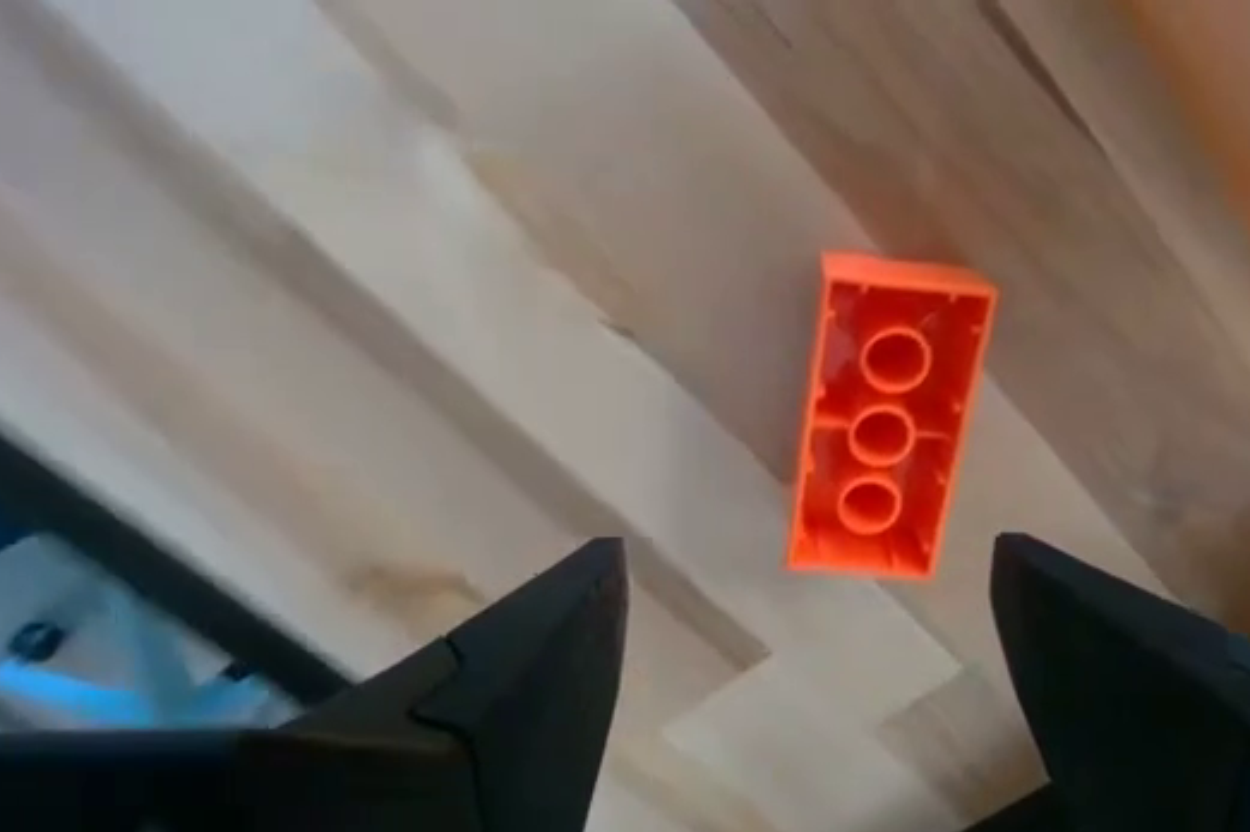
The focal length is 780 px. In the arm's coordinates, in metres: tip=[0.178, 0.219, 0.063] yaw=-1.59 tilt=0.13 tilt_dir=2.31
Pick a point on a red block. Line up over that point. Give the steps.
Red block: pixel (893, 420)
Going straight down, the gripper lands at: (823, 416)
Gap right in the image ≈ 0.014 m
Gap up in the image ≈ -0.003 m
Image right, in the arm's axes = (cos(yaw), sin(yaw)) = (cos(-1.59), sin(-1.59)) = (-0.019, -1.000)
Image up, in the arm's axes = (-sin(yaw), cos(yaw)) = (1.000, -0.019)
Move = gap right × image right + gap up × image up = 0.014 × (-0.019, -1.000) + (-0.003) × (1.000, -0.019) = (-0.003, -0.014) m
Target = tip + move = (0.178, 0.219) + (-0.003, -0.014) = (0.175, 0.205) m
Distance to move = √((-0.003)² + (-0.014)²) = 0.014 m
Lined up before the move (within 0.02 m)? 0.014 < 0.02, so yes
